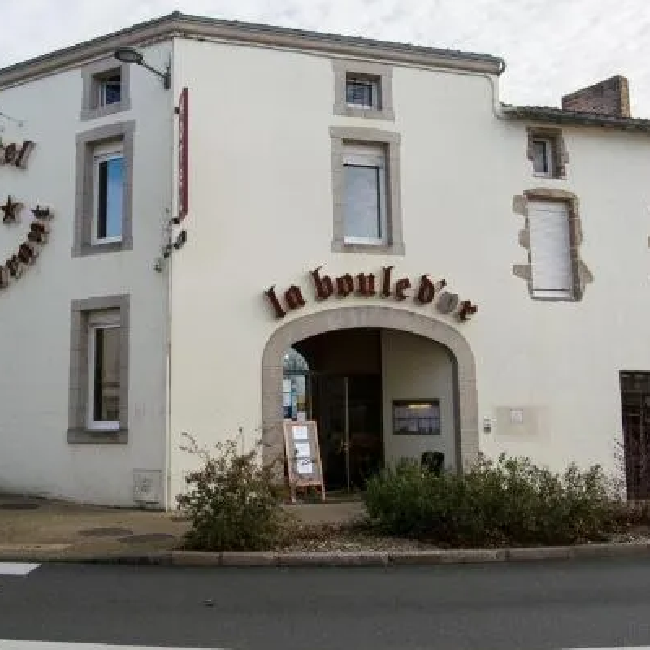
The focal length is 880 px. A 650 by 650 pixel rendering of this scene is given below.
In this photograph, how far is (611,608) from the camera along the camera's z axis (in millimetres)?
6820

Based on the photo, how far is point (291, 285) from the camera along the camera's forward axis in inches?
521

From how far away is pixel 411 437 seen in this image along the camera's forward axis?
596 inches

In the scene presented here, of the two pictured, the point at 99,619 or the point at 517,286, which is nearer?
the point at 99,619

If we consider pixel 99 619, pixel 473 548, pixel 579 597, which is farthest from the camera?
pixel 473 548

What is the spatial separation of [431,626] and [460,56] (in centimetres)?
1076

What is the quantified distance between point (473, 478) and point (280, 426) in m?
3.87

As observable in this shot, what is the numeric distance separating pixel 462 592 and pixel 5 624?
361cm

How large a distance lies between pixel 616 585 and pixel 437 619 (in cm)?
226

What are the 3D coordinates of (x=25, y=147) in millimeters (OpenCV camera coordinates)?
(-4949, -2939, 14169)

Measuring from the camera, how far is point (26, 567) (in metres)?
8.17

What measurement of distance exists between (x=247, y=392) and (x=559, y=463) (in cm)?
532

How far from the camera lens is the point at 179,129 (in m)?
12.8

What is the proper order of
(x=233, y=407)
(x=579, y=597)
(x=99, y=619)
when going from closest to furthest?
(x=99, y=619), (x=579, y=597), (x=233, y=407)

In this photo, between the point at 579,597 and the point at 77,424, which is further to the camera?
the point at 77,424

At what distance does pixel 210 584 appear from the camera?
7.52 metres

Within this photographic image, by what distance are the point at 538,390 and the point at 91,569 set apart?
337 inches

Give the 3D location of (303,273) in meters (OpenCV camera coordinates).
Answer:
(-0.34, -0.78, 13.36)

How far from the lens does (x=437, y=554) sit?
884 cm

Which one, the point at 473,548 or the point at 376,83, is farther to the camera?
the point at 376,83

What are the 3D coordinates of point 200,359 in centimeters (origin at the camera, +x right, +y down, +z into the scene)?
(-180, 51, 1266)

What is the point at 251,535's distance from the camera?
28.8 feet

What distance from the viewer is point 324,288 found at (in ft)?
43.6
